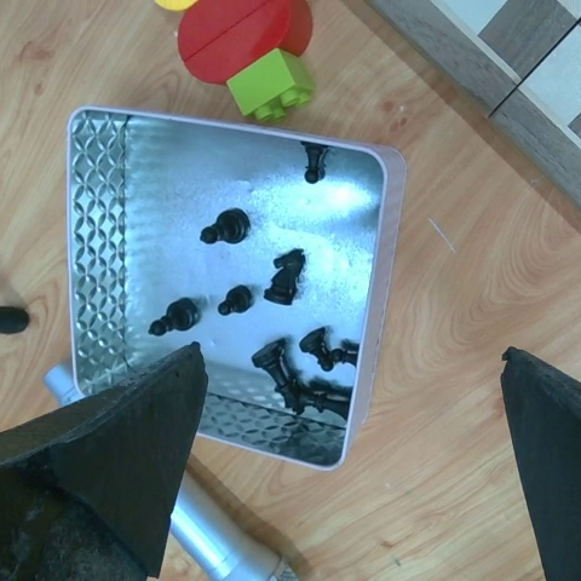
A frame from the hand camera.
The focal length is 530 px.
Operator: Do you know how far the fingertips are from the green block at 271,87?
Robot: 0.163 m
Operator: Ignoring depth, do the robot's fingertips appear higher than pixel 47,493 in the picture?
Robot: yes
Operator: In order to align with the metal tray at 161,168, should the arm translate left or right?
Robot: left
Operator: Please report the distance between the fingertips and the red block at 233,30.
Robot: 0.186 m
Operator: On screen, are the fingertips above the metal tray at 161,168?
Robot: no
